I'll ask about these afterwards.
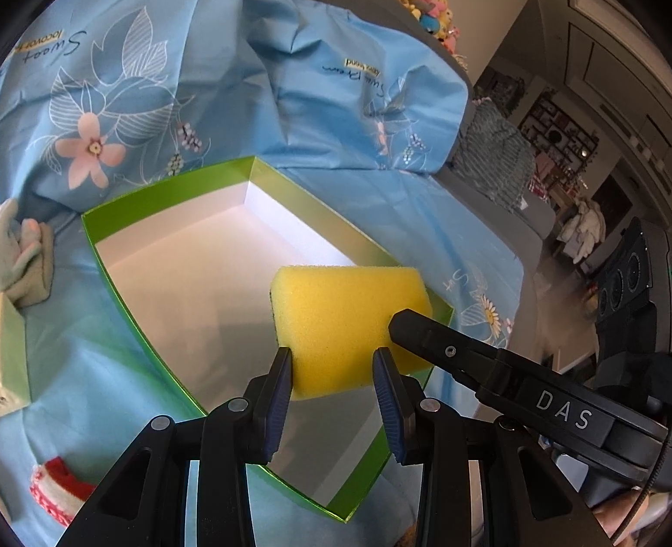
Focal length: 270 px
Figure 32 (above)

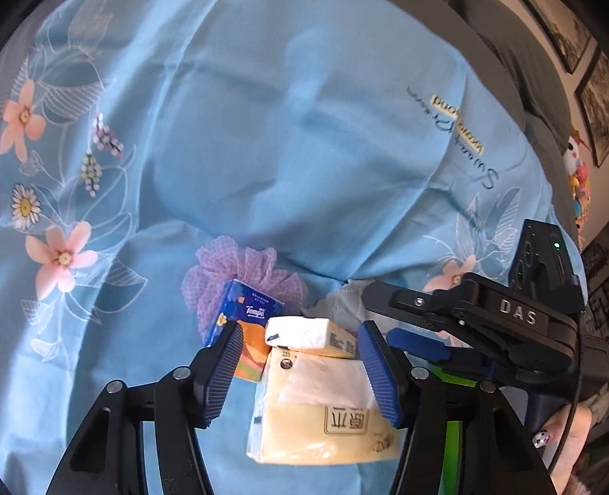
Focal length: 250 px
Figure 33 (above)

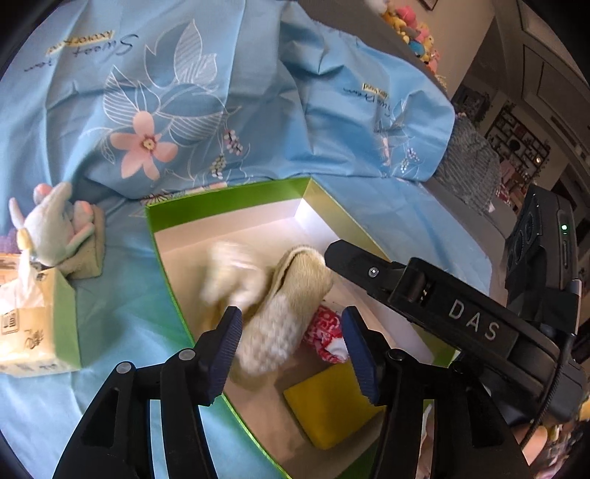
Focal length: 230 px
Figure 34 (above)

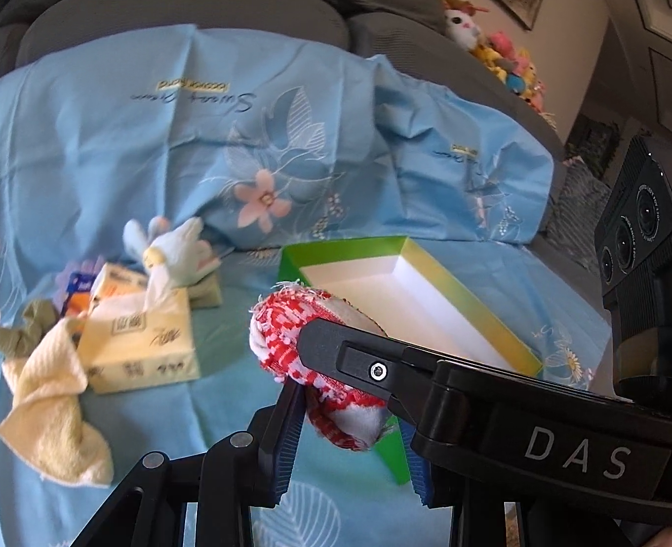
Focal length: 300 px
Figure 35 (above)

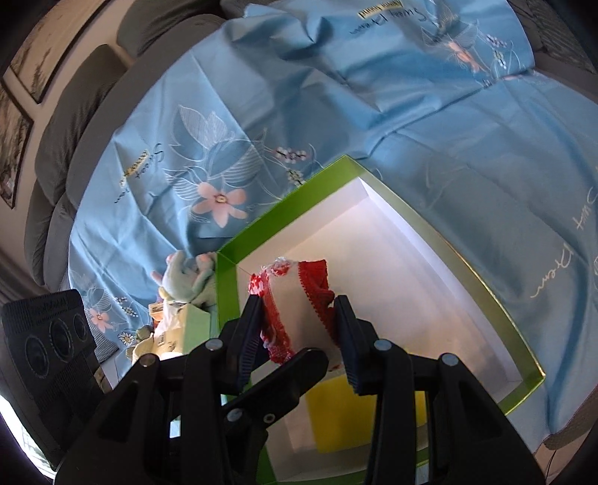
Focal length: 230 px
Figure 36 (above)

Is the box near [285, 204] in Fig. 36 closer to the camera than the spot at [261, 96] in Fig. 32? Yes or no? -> Yes
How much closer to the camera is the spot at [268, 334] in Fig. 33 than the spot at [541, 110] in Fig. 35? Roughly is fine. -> 36 inches
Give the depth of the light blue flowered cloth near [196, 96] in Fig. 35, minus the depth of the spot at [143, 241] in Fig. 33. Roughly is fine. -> 4 inches
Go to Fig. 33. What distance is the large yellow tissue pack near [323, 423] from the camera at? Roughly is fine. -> 5 inches
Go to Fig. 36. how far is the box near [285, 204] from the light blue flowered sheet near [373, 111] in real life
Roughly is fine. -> 9 inches
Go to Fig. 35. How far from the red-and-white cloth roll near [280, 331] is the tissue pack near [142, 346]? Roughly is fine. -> 8 inches
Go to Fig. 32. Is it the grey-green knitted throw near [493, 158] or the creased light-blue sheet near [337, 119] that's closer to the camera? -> The creased light-blue sheet
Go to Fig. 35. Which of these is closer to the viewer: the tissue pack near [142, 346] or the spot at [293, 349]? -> The spot at [293, 349]
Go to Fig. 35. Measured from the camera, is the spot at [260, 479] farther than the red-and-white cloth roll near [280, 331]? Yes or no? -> No
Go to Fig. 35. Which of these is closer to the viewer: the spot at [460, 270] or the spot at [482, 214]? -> The spot at [460, 270]
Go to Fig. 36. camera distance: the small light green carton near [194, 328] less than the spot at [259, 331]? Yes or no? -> No
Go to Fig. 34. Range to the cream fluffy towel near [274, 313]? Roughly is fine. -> 7 inches
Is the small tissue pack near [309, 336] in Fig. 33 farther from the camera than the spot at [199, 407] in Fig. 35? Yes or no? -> No
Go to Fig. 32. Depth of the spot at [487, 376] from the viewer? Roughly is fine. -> 3 inches
